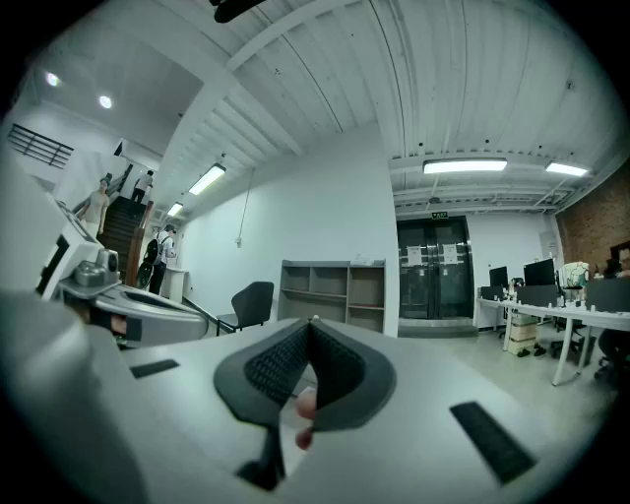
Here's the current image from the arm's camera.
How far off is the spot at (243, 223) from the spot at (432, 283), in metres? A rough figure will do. 3.93 m
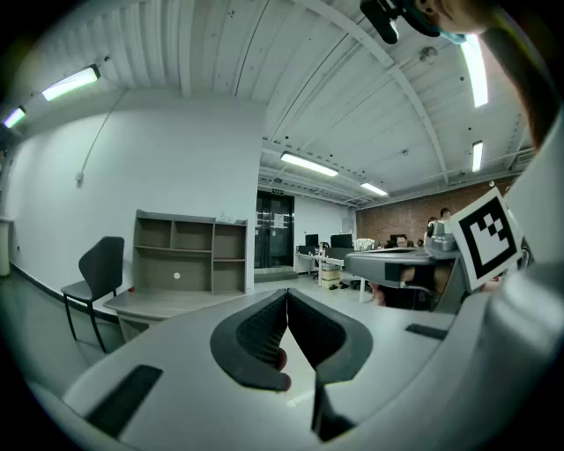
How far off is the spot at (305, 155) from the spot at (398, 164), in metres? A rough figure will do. 2.23 m
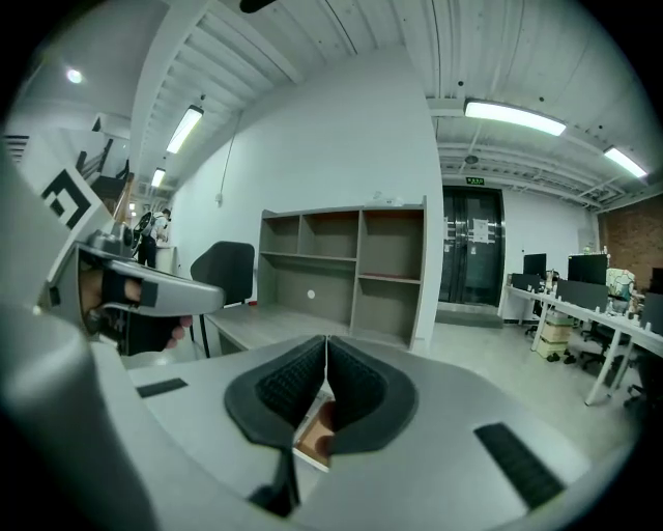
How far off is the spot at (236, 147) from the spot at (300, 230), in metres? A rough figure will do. 1.55 m
